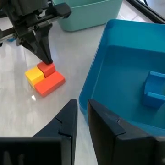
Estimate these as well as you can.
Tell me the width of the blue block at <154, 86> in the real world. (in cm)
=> 3.3 cm
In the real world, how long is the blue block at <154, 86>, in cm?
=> 6.6 cm
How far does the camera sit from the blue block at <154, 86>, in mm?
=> 279 mm
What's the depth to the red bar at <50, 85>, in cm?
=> 30.1 cm
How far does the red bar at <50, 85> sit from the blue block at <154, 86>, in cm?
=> 19.9 cm
